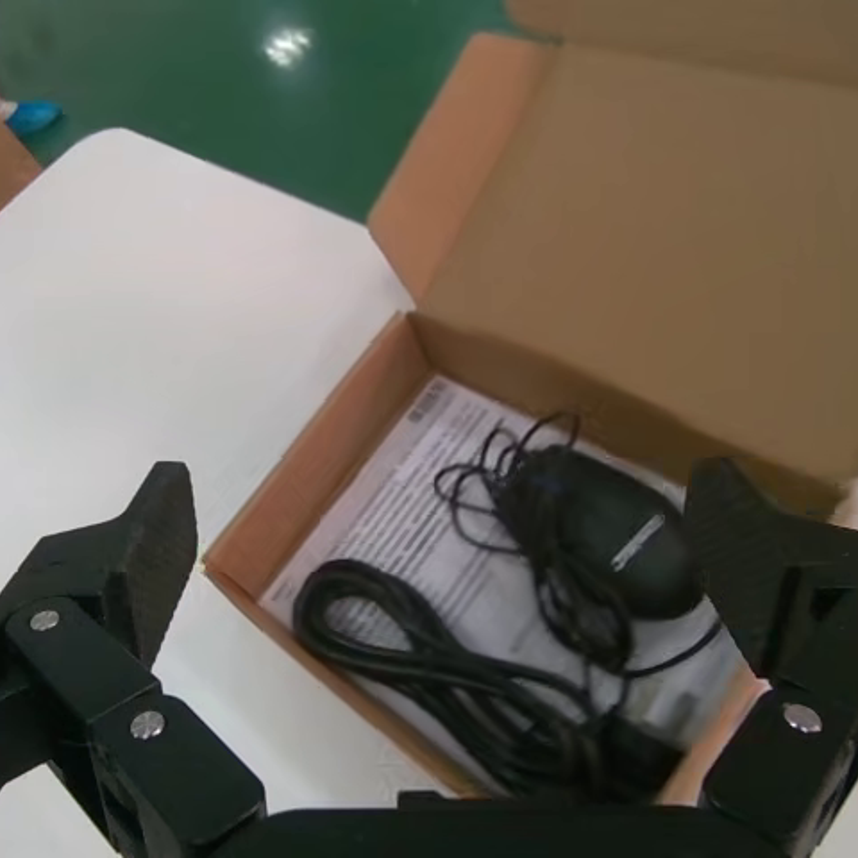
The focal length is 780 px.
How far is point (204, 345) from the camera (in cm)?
46.0
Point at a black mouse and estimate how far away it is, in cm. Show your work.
Location: (621, 526)
Endpoints: (526, 454), (701, 599)
Apparent span = √((701 − 526)² + (599 − 454)²) = 227 px
Physical span ≈ 9.2 cm
Depth = focal length × physical span ÷ apparent span = 780 × 9.2 ÷ 227 = 31.6 cm
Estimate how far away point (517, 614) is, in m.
0.343
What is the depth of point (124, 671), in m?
0.088
